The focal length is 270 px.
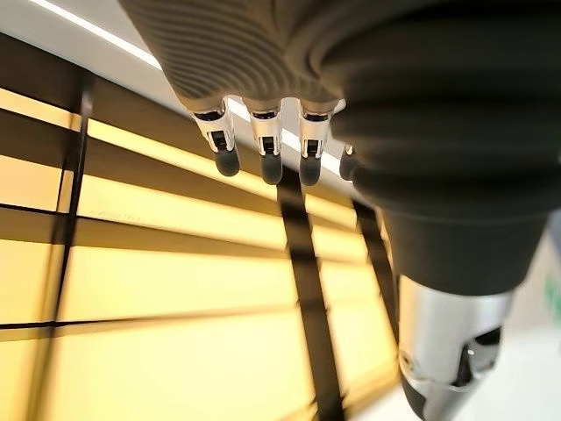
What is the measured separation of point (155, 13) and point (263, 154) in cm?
11.8

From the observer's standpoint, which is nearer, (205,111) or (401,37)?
(401,37)

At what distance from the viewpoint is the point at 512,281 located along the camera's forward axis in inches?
2.68

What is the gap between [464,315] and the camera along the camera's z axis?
0.239 ft

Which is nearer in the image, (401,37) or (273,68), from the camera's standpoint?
(401,37)

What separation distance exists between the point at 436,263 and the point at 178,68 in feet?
0.30

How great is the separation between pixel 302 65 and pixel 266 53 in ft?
0.03

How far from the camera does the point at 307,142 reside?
173 mm

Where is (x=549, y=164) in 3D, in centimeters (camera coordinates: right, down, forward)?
(5.1, -1.2, 5.4)

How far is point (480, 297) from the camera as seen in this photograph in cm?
6.9

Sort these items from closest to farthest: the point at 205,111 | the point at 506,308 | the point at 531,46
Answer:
the point at 531,46
the point at 506,308
the point at 205,111

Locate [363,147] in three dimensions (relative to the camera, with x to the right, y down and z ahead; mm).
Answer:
(18, -19, 67)

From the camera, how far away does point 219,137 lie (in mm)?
150

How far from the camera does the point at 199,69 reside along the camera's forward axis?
8.3 cm

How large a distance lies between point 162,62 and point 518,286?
0.387 ft

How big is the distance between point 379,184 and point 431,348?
53 mm

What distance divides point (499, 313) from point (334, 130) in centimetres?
6.4

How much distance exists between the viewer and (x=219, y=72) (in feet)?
0.27

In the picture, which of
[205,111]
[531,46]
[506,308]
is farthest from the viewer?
[205,111]

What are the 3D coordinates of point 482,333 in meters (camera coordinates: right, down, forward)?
(0.054, 0.030, 0.076)

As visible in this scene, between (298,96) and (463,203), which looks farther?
(298,96)

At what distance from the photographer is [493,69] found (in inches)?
1.85

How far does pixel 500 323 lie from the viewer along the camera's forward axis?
0.244ft
